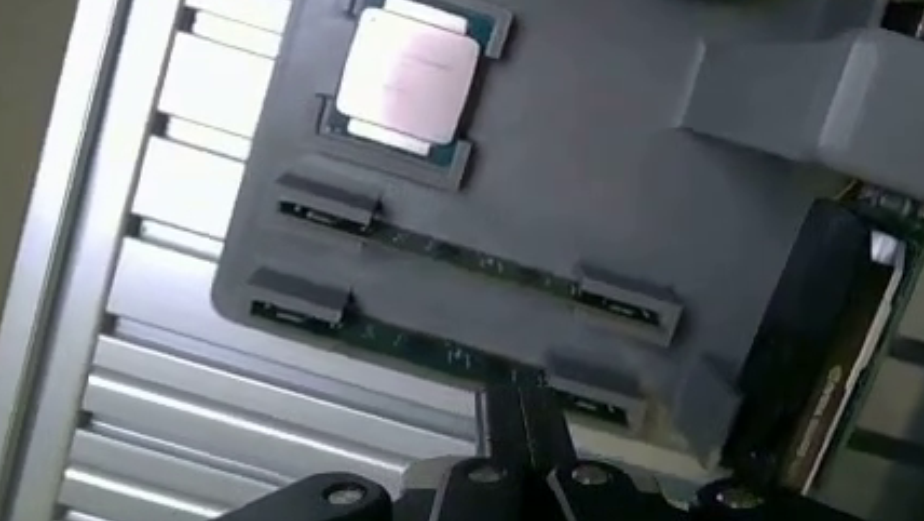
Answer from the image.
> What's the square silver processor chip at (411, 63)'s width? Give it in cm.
4.1
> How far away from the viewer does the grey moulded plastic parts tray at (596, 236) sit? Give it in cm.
30.8
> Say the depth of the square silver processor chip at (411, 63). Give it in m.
0.286
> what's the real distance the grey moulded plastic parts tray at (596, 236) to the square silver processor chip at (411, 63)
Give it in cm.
9.2
